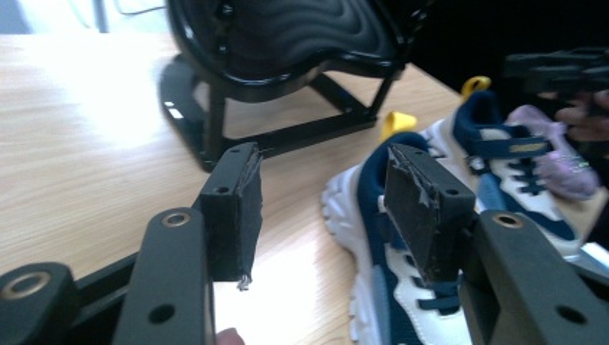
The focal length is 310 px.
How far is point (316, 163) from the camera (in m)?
0.36
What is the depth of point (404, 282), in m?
0.20
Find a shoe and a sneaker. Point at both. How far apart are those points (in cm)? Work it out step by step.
Shoe: pixel (484, 150), depth ≈ 34.0 cm
Sneaker: pixel (569, 176), depth ≈ 43.6 cm
Offset across the image ≈ 17.8 cm
Depth offset = 43.6 − 34.0 = 9.6 cm
Distance = √(offset across the image² + depth offset²) = √(17.8² + 9.6²) = 20.2 cm
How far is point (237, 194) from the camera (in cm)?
8.0
